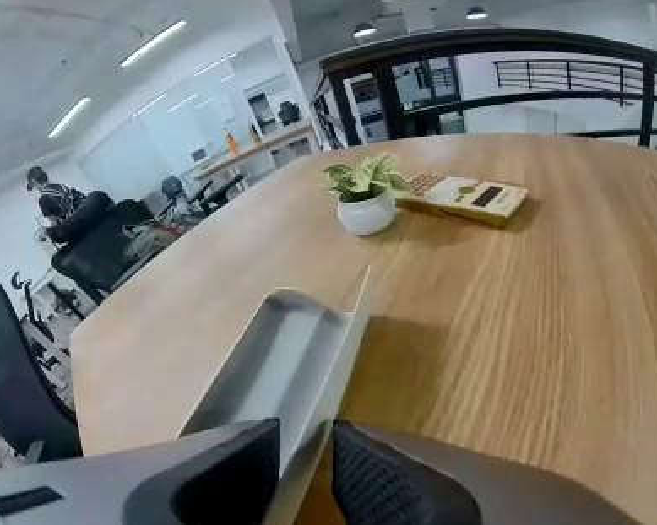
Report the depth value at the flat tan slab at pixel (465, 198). 26.2cm.
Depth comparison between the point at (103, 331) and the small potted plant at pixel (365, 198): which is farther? The point at (103, 331).
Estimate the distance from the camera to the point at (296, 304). 20.1cm.
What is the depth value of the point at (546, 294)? 15.3cm.
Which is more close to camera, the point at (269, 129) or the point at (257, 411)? The point at (257, 411).
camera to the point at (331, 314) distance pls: 18.9cm.
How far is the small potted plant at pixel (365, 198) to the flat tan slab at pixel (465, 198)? 11.1cm.
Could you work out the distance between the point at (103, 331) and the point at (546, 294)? 54.8cm.
